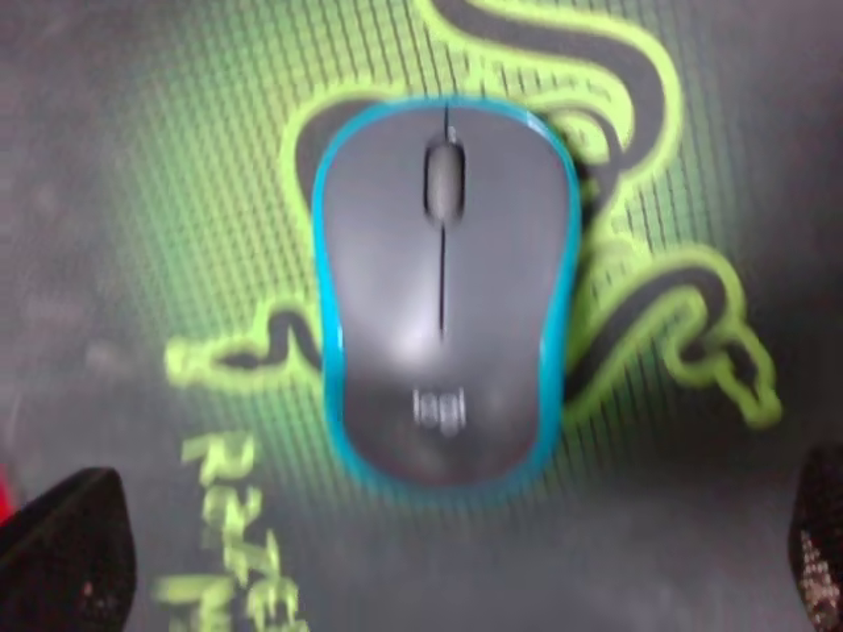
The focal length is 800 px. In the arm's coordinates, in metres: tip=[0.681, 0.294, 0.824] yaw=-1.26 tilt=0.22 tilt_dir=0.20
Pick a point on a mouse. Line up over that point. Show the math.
Mouse: pixel (445, 200)
Spot straight below the gripper: (441, 429)
Offset right in the image ≈ 0.001 m
Offset up in the image ≈ 0.047 m
Image right, in the arm's axes = (cos(yaw), sin(yaw)) = (cos(-1.26), sin(-1.26)) = (0.306, -0.952)
Image up, in the arm's axes = (-sin(yaw), cos(yaw)) = (0.952, 0.306)
Move = offset right × image right + offset up × image up = 0.001 × (0.306, -0.952) + 0.047 × (0.952, 0.306) = (0.045, 0.013) m
Target = tip + move = (0.681, 0.294) + (0.045, 0.013) = (0.726, 0.307) m
Length of the move = √(0.045² + 0.013²) = 0.047 m
Lined up already (within 0.02 m)? 0.047 ≥ 0.02, so no
